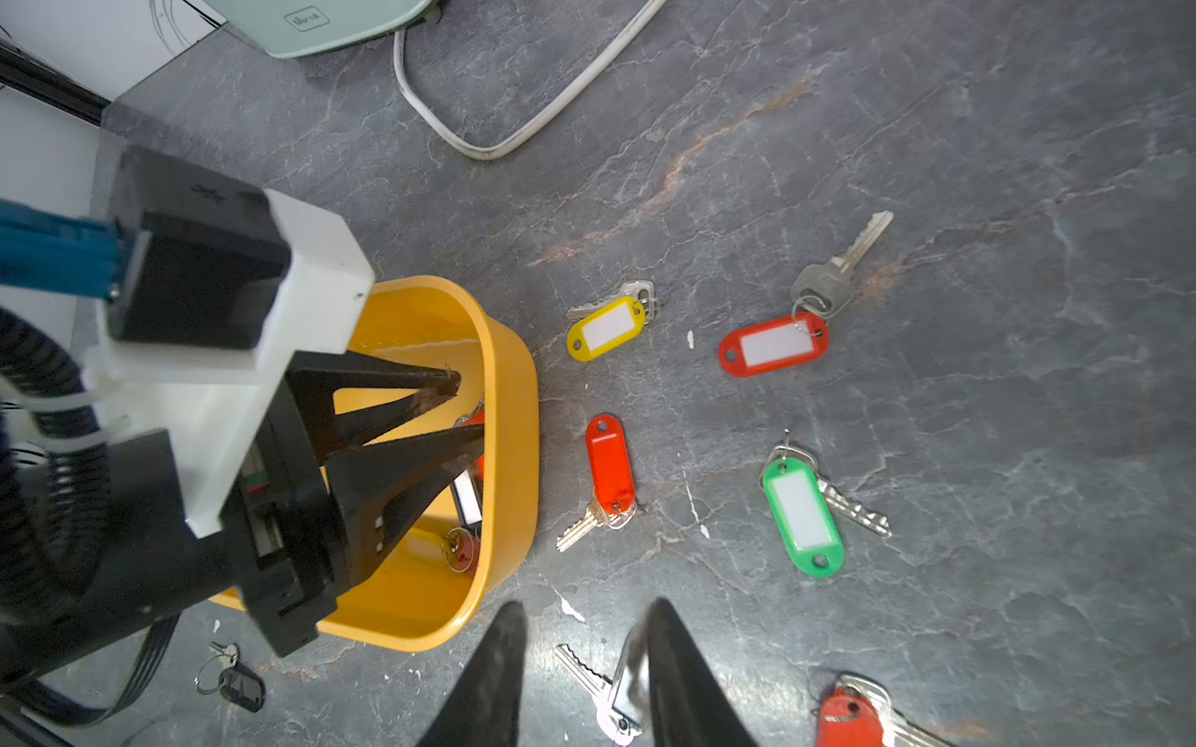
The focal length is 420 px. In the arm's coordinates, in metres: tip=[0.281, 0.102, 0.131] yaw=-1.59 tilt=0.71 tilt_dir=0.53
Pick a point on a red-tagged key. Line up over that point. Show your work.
Red-tagged key: pixel (791, 340)
Spot straight below the gripper: (692, 513)
Error right in the picture ≈ 0.048 m
Error up in the picture ≈ 0.078 m
Picture right, in the arm's axes = (cos(yaw), sin(yaw)) = (cos(-1.59), sin(-1.59)) = (-0.019, -1.000)
Picture up, in the arm's axes = (-sin(yaw), cos(yaw)) = (1.000, -0.019)
Move = error right · picture right + error up · picture up = 0.048 · (-0.019, -1.000) + 0.078 · (1.000, -0.019) = (0.077, -0.049) m
New position = tip + move = (0.281, 0.102) + (0.077, -0.049) = (0.358, 0.053) m
Length of the move = √(0.077² + (-0.049)²) = 0.091 m
Already lined up (within 0.02 m)? 0.091 ≥ 0.02, so no
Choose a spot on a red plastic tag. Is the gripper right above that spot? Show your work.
Red plastic tag: pixel (604, 434)
Spot straight below the gripper: (692, 513)
Error right in the picture ≈ -0.047 m
Error up in the picture ≈ 0.036 m
Picture right, in the arm's axes = (cos(yaw), sin(yaw)) = (cos(-1.59), sin(-1.59)) = (-0.019, -1.000)
Picture up, in the arm's axes = (-sin(yaw), cos(yaw)) = (1.000, -0.019)
Move = error right · picture right + error up · picture up = -0.047 · (-0.019, -1.000) + 0.036 · (1.000, -0.019) = (0.037, 0.046) m
New position = tip + move = (0.281, 0.102) + (0.037, 0.046) = (0.318, 0.148) m
Length of the move = √(0.037² + 0.046²) = 0.059 m
Lined up (within 0.02 m)? 0.059 ≥ 0.02, so no
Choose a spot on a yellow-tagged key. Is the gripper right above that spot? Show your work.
Yellow-tagged key: pixel (612, 325)
Spot straight below the gripper: (692, 513)
Error right in the picture ≈ -0.041 m
Error up in the picture ≈ 0.092 m
Picture right, in the arm's axes = (cos(yaw), sin(yaw)) = (cos(-1.59), sin(-1.59)) = (-0.019, -1.000)
Picture up, in the arm's axes = (-sin(yaw), cos(yaw)) = (1.000, -0.019)
Move = error right · picture right + error up · picture up = -0.041 · (-0.019, -1.000) + 0.092 · (1.000, -0.019) = (0.093, 0.039) m
New position = tip + move = (0.281, 0.102) + (0.093, 0.039) = (0.374, 0.141) m
Length of the move = √(0.093² + 0.039²) = 0.101 m
Lined up (within 0.02 m)? 0.101 ≥ 0.02, so no
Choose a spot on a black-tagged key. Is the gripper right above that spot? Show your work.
Black-tagged key: pixel (243, 688)
Spot straight below the gripper: (692, 513)
Error right in the picture ≈ -0.342 m
Error up in the picture ≈ -0.149 m
Picture right, in the arm's axes = (cos(yaw), sin(yaw)) = (cos(-1.59), sin(-1.59)) = (-0.019, -1.000)
Picture up, in the arm's axes = (-sin(yaw), cos(yaw)) = (1.000, -0.019)
Move = error right · picture right + error up · picture up = -0.342 · (-0.019, -1.000) + (-0.149) · (1.000, -0.019) = (-0.143, 0.345) m
New position = tip + move = (0.281, 0.102) + (-0.143, 0.345) = (0.138, 0.447) m
Length of the move = √((-0.143)² + 0.345²) = 0.373 m
Lined up (within 0.02 m)? 0.373 ≥ 0.02, so no
